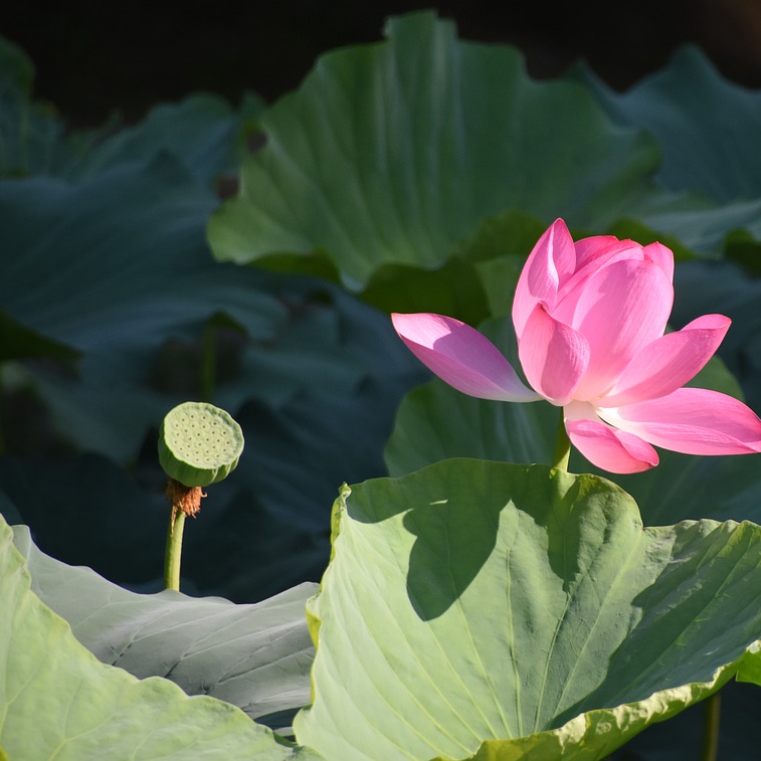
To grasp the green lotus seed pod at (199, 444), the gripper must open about 5 cm.
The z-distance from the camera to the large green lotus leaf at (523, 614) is 104 cm.
